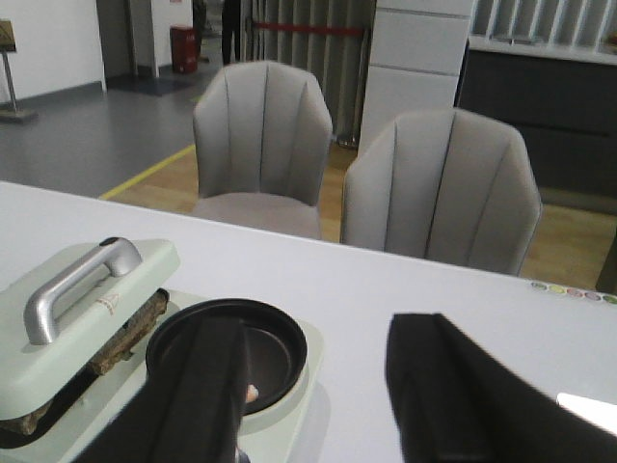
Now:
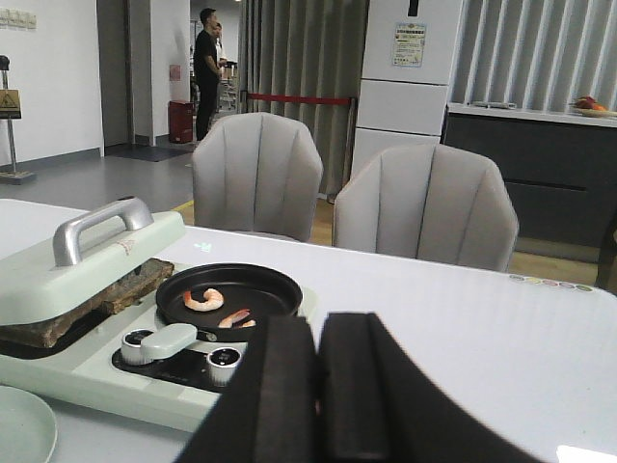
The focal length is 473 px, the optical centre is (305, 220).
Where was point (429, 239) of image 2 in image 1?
[443, 218]
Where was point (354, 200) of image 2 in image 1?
[366, 175]
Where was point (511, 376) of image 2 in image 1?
hidden
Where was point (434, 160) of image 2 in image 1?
[453, 129]
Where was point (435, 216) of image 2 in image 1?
[451, 191]
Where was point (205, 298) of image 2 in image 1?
hidden
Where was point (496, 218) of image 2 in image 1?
[516, 198]
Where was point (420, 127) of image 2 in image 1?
[438, 66]
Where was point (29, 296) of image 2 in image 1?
out of view
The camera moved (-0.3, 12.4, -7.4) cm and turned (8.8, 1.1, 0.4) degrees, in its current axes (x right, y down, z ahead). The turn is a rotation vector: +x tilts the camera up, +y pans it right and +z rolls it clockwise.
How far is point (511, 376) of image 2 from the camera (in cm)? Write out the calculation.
Same point in image 1: hidden, so can't triangulate
Estimated depth ≈ 57.2 cm
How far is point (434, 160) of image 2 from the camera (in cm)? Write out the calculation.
Same point in image 1: (453, 129)
Lens distortion: small
Without the rotation = (453, 129) rotated by (-8.8, -1.1, -0.4) degrees = (440, 202)
Disparity in y = 202 − 160 = 42 px
Pixels from centre = 202 − 220 = -18 px
Depth = (focal length × move down − pixels from centre × move ahead) ÷ disparity = (473 × 12.4 − (-18) × (-7.4)) ÷ 42 = (5865.2 − 133.2) ÷ 42 = 5732 ÷ 42 = 136.5 cm
